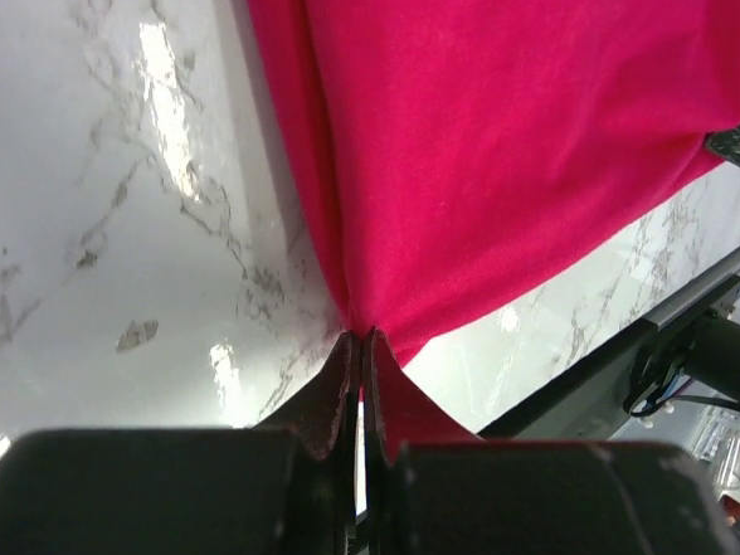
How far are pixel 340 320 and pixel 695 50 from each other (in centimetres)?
18.6

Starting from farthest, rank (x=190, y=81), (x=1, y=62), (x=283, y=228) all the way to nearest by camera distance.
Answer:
(x=283, y=228) > (x=190, y=81) > (x=1, y=62)

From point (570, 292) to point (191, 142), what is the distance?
0.225 m

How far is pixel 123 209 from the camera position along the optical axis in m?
0.107

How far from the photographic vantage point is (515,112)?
162 mm

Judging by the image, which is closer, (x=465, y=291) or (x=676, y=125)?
(x=465, y=291)

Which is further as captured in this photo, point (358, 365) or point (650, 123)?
point (650, 123)

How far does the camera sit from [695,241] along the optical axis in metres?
0.377

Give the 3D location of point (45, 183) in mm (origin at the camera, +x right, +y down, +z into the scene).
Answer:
(-64, -19, 96)

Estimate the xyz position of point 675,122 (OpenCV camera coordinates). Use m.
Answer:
(0.127, -0.065, 0.205)

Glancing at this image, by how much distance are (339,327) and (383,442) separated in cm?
9.8

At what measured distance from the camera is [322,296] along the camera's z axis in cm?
15.7

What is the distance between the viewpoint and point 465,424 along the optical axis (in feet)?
0.852

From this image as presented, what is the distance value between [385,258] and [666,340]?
365 millimetres

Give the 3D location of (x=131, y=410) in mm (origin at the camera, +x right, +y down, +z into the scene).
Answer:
(-64, 36, 130)

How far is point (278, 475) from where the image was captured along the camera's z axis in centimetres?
3.3

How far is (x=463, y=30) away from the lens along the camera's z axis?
5.38 inches

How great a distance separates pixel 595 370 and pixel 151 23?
13.76 inches

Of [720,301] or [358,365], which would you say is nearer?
[358,365]

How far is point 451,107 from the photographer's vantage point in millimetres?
144

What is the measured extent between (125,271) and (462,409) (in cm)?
18.4

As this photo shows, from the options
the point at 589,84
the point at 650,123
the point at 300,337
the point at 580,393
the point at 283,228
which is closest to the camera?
the point at 283,228

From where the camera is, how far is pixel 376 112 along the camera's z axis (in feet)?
0.414
